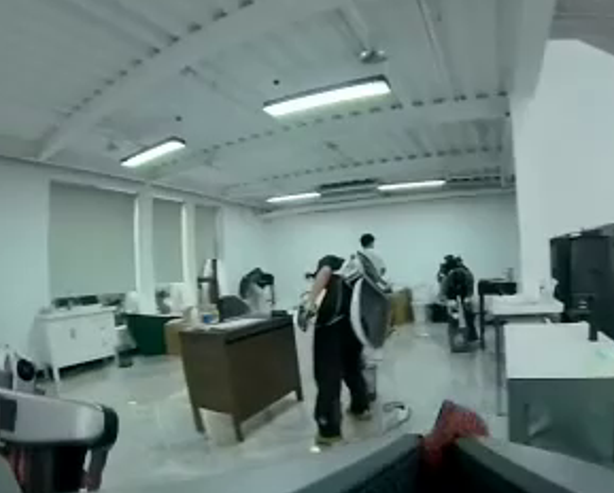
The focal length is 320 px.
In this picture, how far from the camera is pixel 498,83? 258.1 cm from the camera.
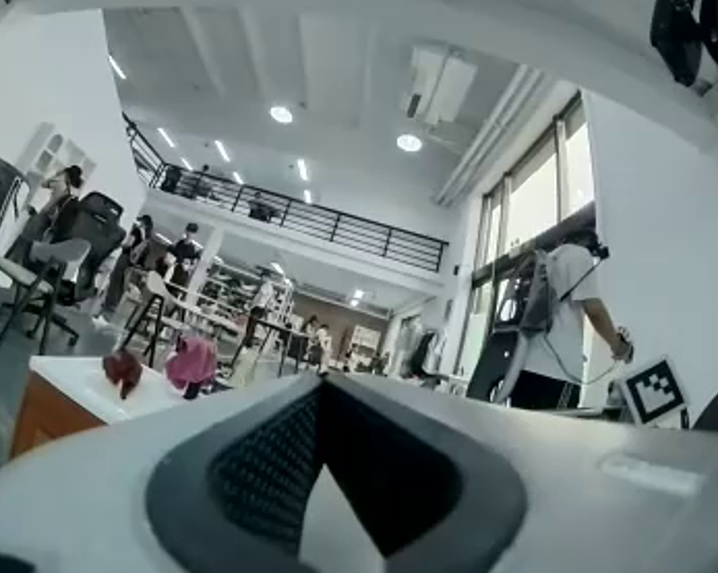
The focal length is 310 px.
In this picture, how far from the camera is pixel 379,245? 674.3 cm from the camera.
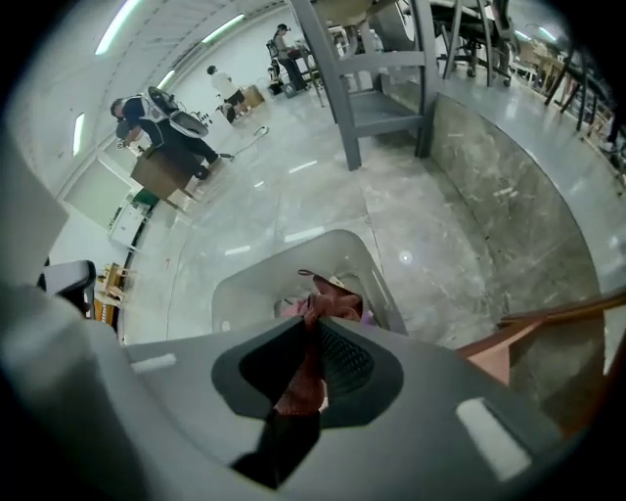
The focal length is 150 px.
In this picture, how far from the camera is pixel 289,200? 72.7 cm from the camera.
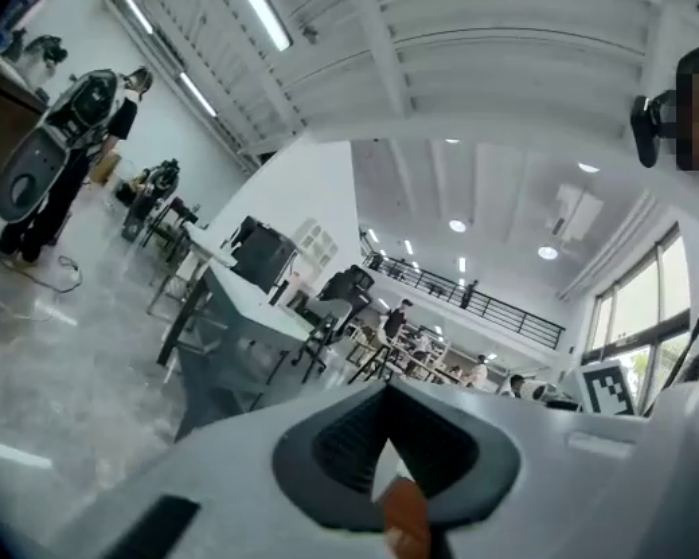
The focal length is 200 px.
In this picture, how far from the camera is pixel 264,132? 337.7 cm from the camera.
